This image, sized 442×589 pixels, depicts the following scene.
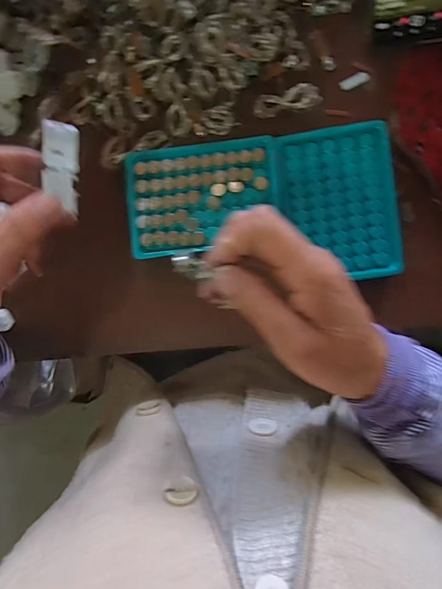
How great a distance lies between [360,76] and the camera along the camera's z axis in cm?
33.3

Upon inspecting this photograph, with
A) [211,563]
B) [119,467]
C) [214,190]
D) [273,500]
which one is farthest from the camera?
[214,190]

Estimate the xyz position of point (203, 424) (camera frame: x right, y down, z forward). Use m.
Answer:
(-0.016, 0.117, 0.328)

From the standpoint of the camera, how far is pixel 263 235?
19.4cm

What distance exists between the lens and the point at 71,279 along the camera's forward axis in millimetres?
345

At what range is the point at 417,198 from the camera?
327 mm

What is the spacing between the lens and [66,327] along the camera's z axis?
34.4 cm

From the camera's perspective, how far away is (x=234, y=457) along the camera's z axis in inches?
11.27

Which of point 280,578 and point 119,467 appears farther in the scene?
point 119,467

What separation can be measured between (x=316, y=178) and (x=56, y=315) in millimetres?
269

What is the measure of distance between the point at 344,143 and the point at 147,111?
0.182 meters

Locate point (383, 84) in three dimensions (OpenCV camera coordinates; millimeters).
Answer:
(147, -190, 332)

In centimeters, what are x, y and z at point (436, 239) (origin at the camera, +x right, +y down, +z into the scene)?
(19.3, -5.0, 32.8)

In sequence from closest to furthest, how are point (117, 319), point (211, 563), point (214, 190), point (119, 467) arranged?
point (211, 563)
point (119, 467)
point (214, 190)
point (117, 319)

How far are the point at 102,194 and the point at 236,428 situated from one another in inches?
9.70

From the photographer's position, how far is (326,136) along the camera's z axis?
325 mm

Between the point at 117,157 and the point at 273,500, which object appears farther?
the point at 117,157

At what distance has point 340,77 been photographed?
0.336 meters

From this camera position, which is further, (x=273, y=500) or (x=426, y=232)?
(x=426, y=232)

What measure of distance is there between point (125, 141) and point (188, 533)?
0.319m

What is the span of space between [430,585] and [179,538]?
5.30 inches

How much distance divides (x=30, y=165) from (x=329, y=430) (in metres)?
0.280

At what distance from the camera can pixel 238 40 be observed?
315 mm
